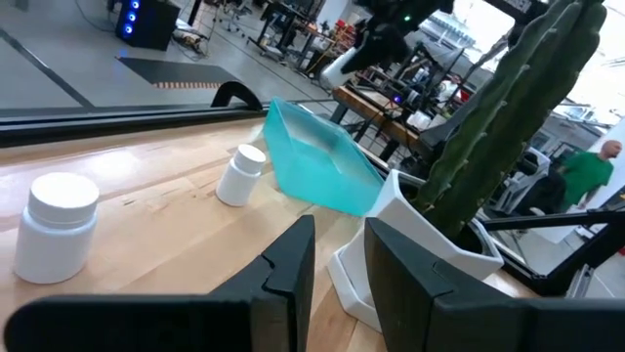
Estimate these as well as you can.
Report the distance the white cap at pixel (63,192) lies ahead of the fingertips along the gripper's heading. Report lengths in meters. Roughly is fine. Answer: ~0.09 meters
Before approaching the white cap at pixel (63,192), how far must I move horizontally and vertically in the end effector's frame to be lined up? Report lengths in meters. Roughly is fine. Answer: 0.17 meters left, 0.02 meters down
